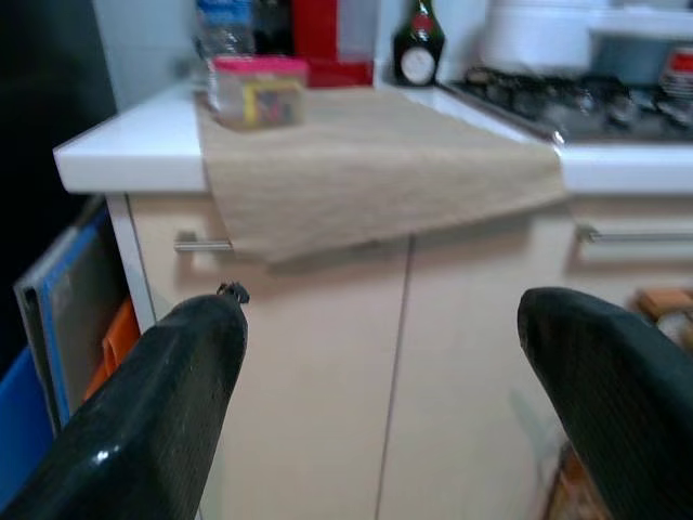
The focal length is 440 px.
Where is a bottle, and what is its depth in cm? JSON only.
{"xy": [419, 40], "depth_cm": 79.3}
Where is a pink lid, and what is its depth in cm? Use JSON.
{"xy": [224, 64], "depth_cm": 43.4}
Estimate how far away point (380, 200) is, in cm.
41.4
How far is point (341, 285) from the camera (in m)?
0.496
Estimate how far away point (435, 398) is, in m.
0.619
